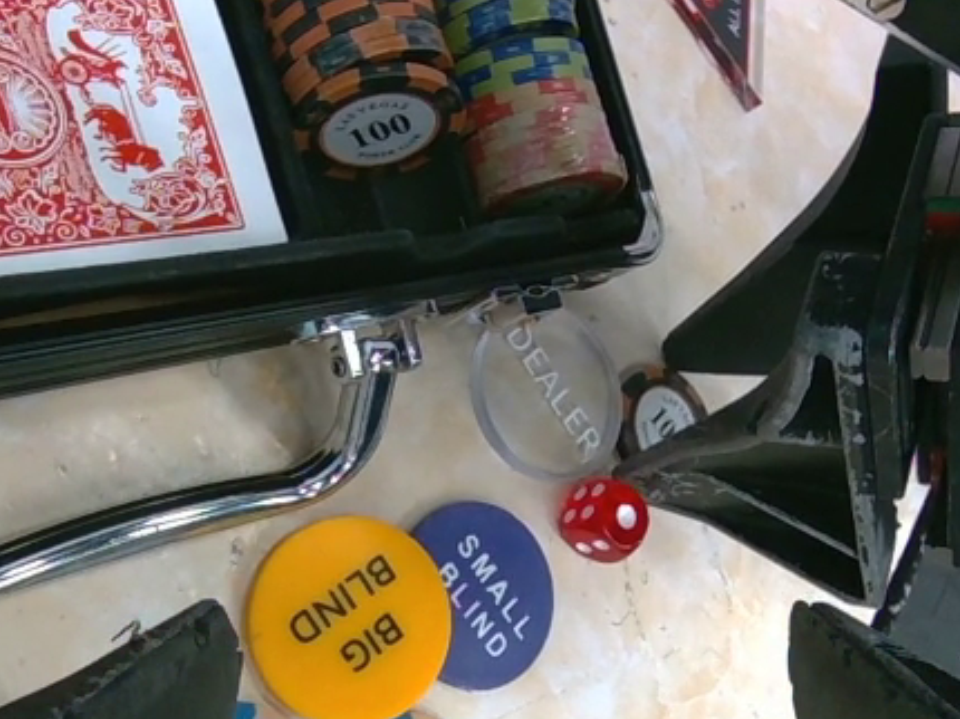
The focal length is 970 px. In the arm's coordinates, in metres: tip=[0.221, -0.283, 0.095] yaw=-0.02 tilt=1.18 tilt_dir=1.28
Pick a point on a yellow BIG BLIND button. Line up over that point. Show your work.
Yellow BIG BLIND button: at (347, 604)
Going straight down, the gripper lands at: (314, 659)
Error right in the image ≈ 0.008 m
Error up in the image ≈ 0.013 m
Image right, in the arm's axes = (cos(yaw), sin(yaw)) = (cos(-0.02), sin(-0.02)) = (1.000, -0.020)
Image up, in the arm's axes = (-sin(yaw), cos(yaw)) = (0.020, 1.000)
Move = error right × image right + error up × image up = 0.008 × (1.000, -0.020) + 0.013 × (0.020, 1.000) = (0.008, 0.013) m
New position = tip + move = (0.221, -0.283) + (0.008, 0.013) = (0.229, -0.270) m
Length of the move = √(0.008² + 0.013²) = 0.015 m
Lined up already (within 0.02 m)? 0.015 < 0.02, so yes
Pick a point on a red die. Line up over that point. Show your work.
Red die: at (603, 512)
Going straight down, the gripper lands at: (314, 659)
Error right in the image ≈ 0.077 m
Error up in the image ≈ 0.042 m
Image right, in the arm's axes = (cos(yaw), sin(yaw)) = (cos(-0.02), sin(-0.02)) = (1.000, -0.020)
Image up, in the arm's axes = (-sin(yaw), cos(yaw)) = (0.020, 1.000)
Move = error right × image right + error up × image up = 0.077 × (1.000, -0.020) + 0.042 × (0.020, 1.000) = (0.078, 0.040) m
New position = tip + move = (0.221, -0.283) + (0.078, 0.040) = (0.299, -0.243) m
Length of the move = √(0.078² + 0.040²) = 0.088 m
Lined up already (within 0.02 m)? 0.088 ≥ 0.02, so no
